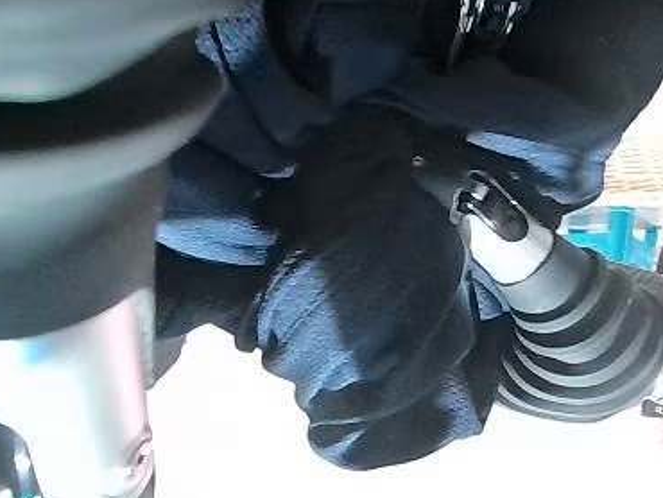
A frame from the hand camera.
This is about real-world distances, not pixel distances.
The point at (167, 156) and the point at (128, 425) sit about 2.1 in from each other.
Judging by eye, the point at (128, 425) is 4.0 in from the camera.
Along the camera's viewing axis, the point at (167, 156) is 3.0 in out.
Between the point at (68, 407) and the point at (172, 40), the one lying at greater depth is the point at (68, 407).
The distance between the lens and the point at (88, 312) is 3.2 in.
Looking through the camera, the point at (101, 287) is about 3.2 in away.
